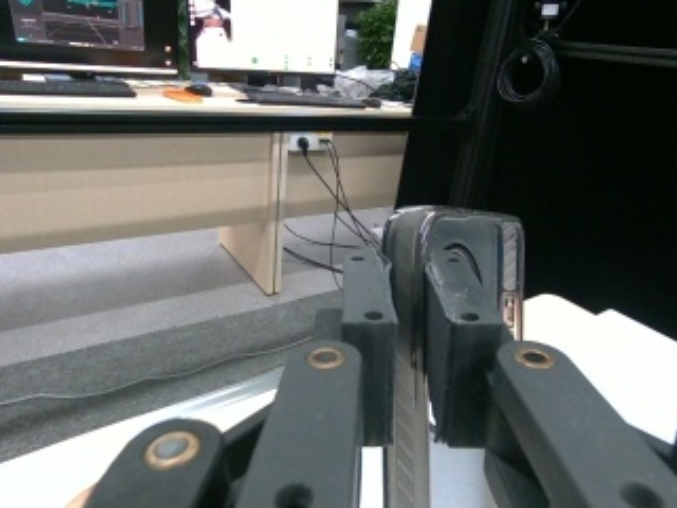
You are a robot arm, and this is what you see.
Determine whether the phone at <405, 424> is located at a distance greater than 40 mm from the camera. Return a boolean.

True

With the surface at <94, 113> as zero, what's the depth of the surface at <140, 295>? (in millimetres)

Depth difference is 934 mm.

How far is it from the phone at <405, 424> over to the surface at <415, 470>? (in millimetres)

It's about 9 mm.

